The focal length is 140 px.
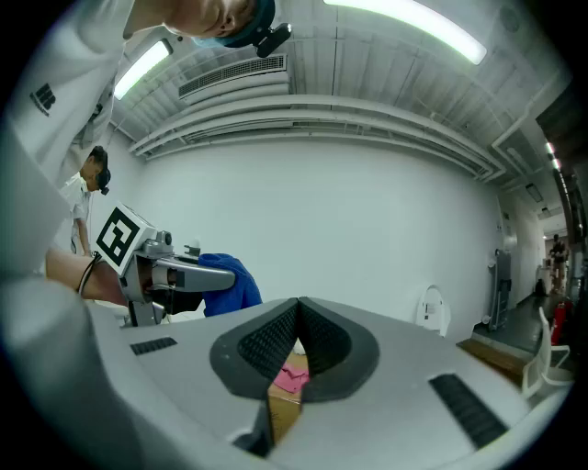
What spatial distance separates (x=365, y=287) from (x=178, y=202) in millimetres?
2539

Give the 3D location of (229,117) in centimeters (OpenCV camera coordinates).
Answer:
(-85.5, -144.7, 135.1)

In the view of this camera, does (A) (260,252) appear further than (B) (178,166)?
No

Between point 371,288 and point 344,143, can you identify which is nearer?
point 371,288

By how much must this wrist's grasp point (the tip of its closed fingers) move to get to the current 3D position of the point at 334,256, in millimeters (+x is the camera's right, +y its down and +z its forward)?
(362, 178, 1132)

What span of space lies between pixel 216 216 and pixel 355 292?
167.3 centimetres

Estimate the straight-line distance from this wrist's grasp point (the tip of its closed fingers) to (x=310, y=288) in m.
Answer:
1.194

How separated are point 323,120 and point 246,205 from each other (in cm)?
134.1

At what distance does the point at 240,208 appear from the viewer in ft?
4.745

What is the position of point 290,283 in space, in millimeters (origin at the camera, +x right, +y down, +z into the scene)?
(-53, 477, 1226)

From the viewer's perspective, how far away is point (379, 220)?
49.69 inches

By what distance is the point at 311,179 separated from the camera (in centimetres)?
142.5

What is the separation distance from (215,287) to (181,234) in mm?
1927

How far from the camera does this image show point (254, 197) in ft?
4.769

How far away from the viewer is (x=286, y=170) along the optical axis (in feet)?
4.870

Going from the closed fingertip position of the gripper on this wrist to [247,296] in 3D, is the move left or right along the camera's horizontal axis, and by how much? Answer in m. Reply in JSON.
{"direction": "left", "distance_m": 0.060}

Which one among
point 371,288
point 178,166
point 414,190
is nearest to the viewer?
point 371,288

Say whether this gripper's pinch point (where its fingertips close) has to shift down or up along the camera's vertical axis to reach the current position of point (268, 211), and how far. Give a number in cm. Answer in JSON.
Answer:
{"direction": "up", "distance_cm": 26.2}

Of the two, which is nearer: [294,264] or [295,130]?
[294,264]

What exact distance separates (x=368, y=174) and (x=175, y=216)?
8.277ft

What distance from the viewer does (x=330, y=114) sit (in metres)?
1.155

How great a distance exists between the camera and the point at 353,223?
1284 mm

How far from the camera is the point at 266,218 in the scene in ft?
4.544

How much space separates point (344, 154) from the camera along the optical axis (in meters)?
1.455

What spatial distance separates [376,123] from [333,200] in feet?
3.235

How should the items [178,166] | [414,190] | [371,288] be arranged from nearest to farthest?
[371,288] < [414,190] < [178,166]

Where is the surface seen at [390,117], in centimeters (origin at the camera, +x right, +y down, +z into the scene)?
(104.2, -128.2, 109.1)
